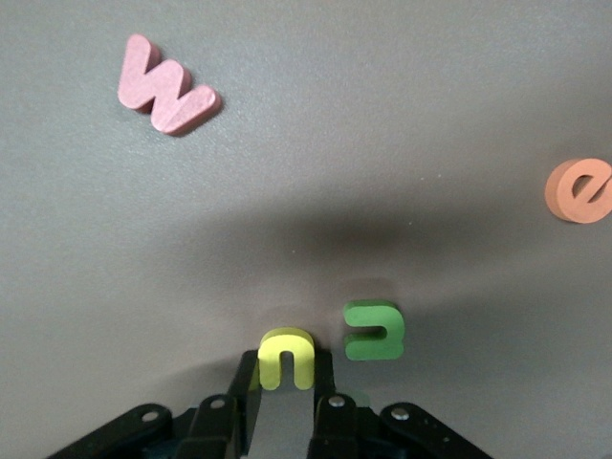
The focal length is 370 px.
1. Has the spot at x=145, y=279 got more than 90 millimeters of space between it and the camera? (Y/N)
Y
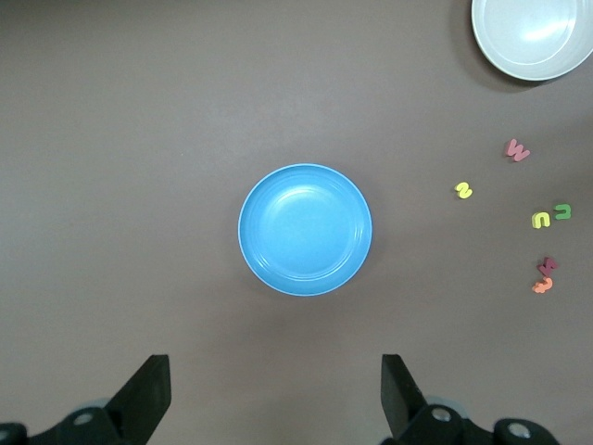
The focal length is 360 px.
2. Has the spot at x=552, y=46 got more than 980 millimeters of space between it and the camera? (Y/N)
N
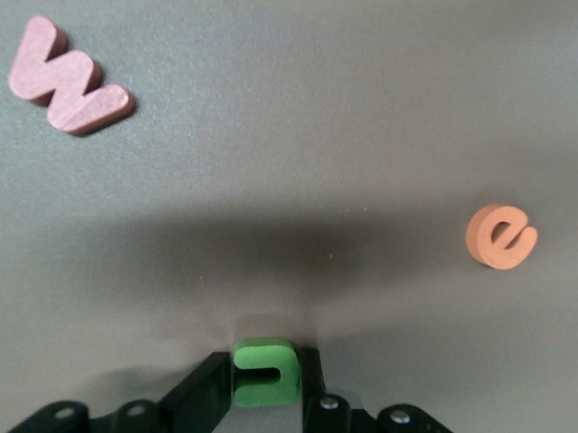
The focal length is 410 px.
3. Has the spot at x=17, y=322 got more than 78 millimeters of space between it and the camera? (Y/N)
Y
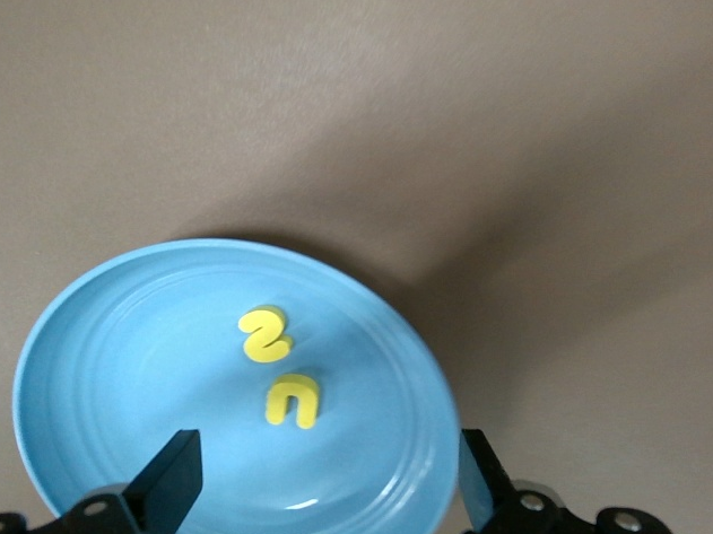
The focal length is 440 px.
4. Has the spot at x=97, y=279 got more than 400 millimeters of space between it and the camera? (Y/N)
N
